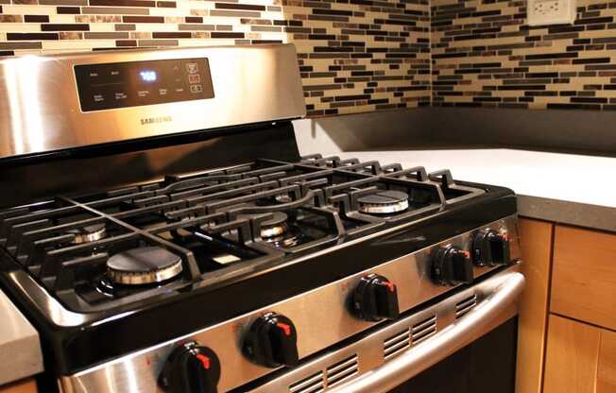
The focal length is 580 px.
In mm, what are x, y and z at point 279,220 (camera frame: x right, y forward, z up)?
(-41, 826, -34)

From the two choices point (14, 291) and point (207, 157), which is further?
point (207, 157)

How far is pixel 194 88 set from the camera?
1.15 meters

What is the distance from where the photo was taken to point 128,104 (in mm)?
1070

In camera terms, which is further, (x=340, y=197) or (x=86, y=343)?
(x=340, y=197)

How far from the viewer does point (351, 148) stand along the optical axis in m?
1.58

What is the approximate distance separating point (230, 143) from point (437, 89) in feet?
2.74

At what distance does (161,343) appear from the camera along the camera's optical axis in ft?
1.94

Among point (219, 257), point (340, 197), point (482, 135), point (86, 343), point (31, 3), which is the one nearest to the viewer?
point (86, 343)

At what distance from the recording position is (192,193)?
97 centimetres

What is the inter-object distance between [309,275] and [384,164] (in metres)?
0.67

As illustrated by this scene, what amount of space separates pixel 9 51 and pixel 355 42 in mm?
874

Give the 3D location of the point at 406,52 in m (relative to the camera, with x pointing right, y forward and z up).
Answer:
(0.30, 1.74, 0.43)

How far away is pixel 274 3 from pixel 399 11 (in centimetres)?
46

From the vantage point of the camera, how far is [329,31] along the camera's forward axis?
1523 millimetres

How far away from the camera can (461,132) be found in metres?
1.72

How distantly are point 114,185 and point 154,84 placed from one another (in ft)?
0.67

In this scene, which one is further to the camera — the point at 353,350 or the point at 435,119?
the point at 435,119

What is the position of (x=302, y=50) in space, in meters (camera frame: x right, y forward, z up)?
(-0.01, 1.47, 0.37)

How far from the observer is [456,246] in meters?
0.90

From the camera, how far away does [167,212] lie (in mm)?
920

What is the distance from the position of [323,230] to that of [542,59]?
99 cm

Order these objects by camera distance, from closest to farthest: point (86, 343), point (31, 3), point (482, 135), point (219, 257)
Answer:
point (86, 343) → point (219, 257) → point (31, 3) → point (482, 135)
